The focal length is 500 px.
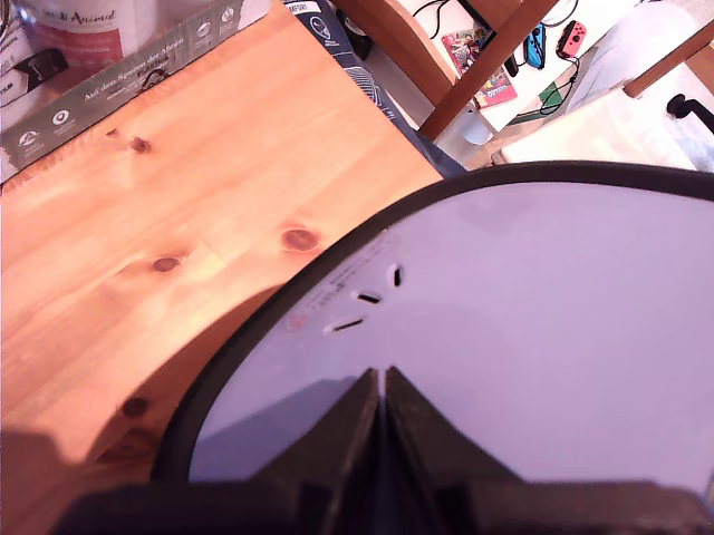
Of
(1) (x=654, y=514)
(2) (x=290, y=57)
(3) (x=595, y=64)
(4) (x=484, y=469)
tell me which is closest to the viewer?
(1) (x=654, y=514)

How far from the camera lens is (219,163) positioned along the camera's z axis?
422 millimetres

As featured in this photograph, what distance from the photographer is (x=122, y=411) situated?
34.5 centimetres

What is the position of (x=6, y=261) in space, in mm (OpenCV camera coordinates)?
(-244, -3, 348)

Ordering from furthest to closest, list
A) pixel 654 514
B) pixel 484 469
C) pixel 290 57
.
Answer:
pixel 290 57
pixel 484 469
pixel 654 514

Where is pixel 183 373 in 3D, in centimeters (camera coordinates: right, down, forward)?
(-12.8, 7.8, 36.5)

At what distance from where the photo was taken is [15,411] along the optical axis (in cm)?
32.5

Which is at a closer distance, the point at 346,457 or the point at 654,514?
the point at 654,514

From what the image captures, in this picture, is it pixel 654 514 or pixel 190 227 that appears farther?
pixel 190 227

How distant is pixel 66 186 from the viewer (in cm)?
37.6

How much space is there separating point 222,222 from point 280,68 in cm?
16.4

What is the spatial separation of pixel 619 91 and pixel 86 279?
107.9cm

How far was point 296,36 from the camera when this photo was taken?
485mm

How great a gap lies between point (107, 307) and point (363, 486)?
319 millimetres

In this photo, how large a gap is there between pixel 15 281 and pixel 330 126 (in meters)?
0.279

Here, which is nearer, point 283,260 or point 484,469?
point 484,469

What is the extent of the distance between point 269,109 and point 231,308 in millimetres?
184

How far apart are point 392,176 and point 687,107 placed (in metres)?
2.016

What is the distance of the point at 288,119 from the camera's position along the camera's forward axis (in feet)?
1.496

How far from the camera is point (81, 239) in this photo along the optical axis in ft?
1.210

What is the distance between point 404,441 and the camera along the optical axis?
95 mm

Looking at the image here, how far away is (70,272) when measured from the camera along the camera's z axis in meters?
0.360

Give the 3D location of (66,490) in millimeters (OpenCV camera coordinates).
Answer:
(-187, 143, 322)
